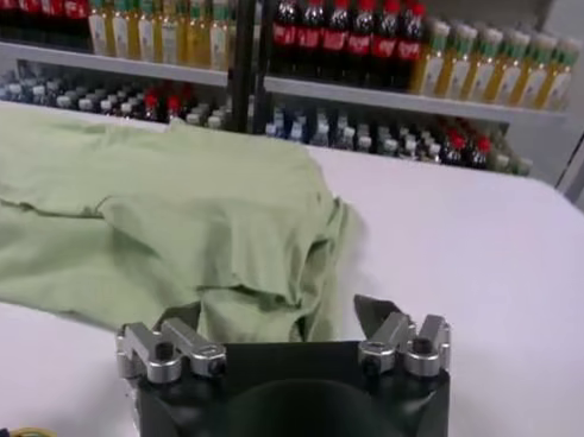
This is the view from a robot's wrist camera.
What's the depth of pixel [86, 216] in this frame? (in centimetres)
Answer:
Maybe 30.3 centimetres.
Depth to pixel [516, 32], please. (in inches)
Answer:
Somewhere near 44.3 inches.
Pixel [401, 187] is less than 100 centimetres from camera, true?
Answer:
Yes.
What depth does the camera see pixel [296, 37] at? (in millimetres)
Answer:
1115 millimetres, roughly.
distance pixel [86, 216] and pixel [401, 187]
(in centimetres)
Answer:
approx 32.4 centimetres
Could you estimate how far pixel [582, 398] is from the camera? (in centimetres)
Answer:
Roughly 23.8 centimetres.
